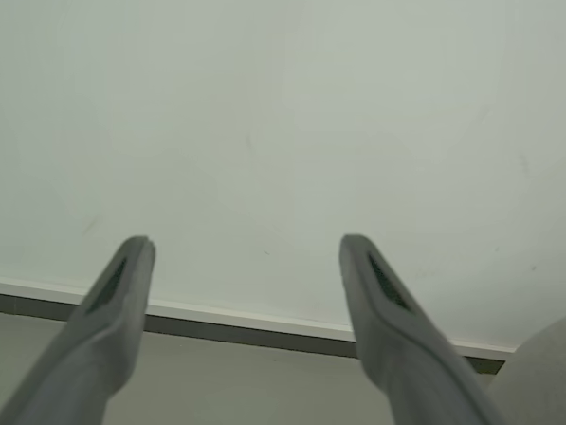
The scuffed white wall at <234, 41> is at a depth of 23in.
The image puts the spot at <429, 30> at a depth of 25in.
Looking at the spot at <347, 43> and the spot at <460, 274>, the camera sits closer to the spot at <347, 43>.
